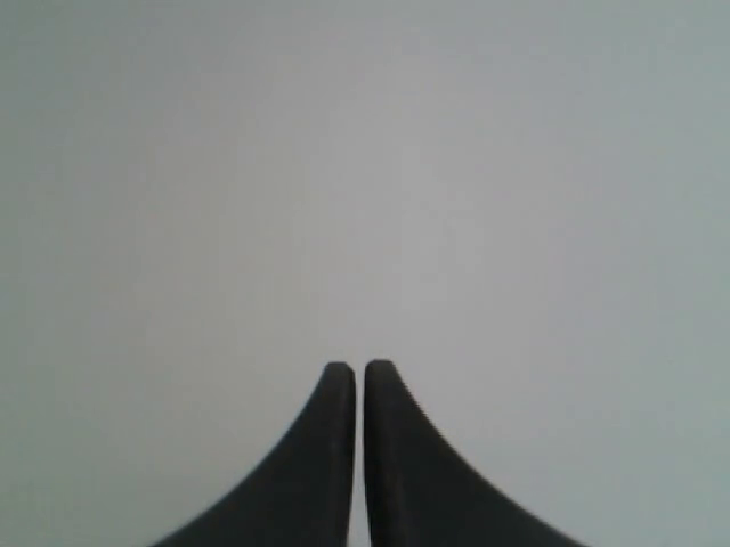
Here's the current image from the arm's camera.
Length of the straight line joining pixel (171, 39) and pixel (459, 504), in inches?
About 16.4 inches apart.

Which of pixel (459, 504) or pixel (483, 279) is the shorter distance from the camera?
I'd say pixel (459, 504).

Work out how far pixel (700, 225) is from the camera's viewpoint. Use inches.
I'd estimate 15.8 inches.

Estimate how far pixel (257, 276) lies from pixel (700, 225) in the physical scene. Use inches.
About 12.4 inches.

How much distance lies between pixel (606, 190) and pixel (438, 261), point to point, in inches?
About 5.1 inches, straight-line.

How far is pixel (606, 190) from where the picture was taken, in inches?
15.9 inches or so.

please estimate depth for pixel (171, 39)
Use inches.
16.2 inches, roughly.

How far into the scene is pixel (257, 276), counting from the camera, in inches?
About 15.3 inches from the camera.

